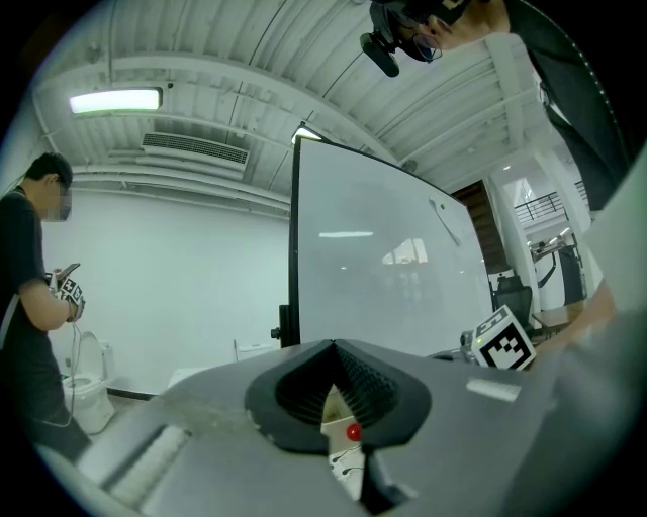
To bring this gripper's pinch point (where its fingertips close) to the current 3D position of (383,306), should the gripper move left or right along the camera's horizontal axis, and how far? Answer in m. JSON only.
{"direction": "right", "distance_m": 0.144}

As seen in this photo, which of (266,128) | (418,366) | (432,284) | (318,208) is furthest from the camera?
(266,128)

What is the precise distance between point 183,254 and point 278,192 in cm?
158.8

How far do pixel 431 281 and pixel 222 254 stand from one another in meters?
2.120

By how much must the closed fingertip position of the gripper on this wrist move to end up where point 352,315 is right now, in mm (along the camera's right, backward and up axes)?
(54, -233, -77)

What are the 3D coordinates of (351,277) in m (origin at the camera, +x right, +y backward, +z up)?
(0.062, -0.368, -0.041)

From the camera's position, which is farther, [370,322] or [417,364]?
[370,322]

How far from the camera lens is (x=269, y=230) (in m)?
2.149

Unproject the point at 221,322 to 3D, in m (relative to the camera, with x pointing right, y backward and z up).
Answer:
(-1.246, -1.548, -0.749)

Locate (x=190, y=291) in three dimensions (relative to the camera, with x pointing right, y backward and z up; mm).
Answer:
(-1596, -1435, -367)

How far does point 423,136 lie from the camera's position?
129.3 centimetres

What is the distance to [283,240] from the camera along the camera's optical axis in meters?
2.237

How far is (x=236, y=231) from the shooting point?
1.892m

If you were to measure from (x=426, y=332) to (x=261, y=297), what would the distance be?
1907 mm

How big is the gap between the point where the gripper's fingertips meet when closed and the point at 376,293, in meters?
0.300

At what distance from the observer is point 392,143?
1.450m

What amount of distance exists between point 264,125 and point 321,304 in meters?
1.840

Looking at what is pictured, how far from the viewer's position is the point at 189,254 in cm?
151.3

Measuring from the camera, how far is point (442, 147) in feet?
4.556

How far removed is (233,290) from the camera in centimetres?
172.0

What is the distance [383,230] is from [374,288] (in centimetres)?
18.4

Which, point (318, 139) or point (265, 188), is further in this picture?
point (265, 188)

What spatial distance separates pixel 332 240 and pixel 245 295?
182.3cm

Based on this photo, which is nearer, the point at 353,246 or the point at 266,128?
the point at 353,246

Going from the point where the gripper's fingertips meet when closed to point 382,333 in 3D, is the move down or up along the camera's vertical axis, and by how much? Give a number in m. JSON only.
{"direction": "down", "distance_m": 0.136}

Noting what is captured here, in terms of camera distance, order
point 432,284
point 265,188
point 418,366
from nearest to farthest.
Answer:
point 418,366
point 432,284
point 265,188

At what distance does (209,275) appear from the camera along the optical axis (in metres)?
1.605
